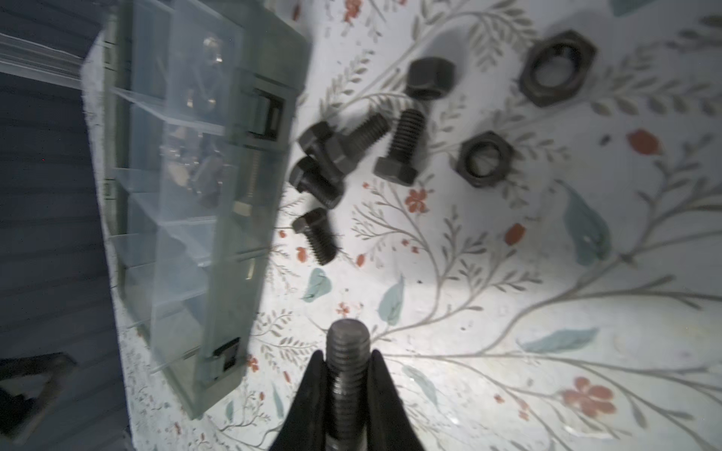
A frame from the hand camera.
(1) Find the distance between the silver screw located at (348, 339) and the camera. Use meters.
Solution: approximately 0.084 m
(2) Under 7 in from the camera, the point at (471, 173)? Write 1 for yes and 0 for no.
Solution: 1
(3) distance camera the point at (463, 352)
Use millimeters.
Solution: approximately 132 mm
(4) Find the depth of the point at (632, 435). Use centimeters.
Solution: approximately 9.9 cm
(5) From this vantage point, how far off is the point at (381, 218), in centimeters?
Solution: approximately 15.2 cm
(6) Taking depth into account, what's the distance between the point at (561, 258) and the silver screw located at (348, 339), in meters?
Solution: approximately 0.095 m
